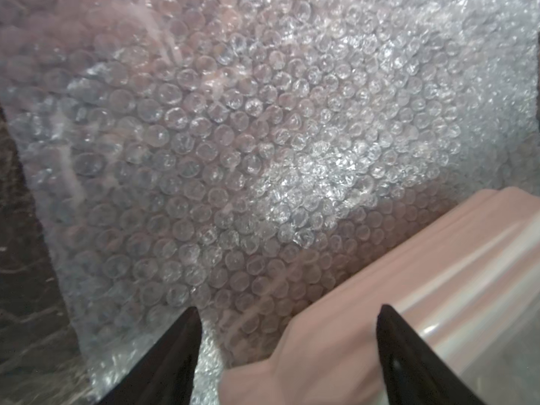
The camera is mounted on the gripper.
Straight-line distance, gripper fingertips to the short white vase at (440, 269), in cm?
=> about 7.1 centimetres
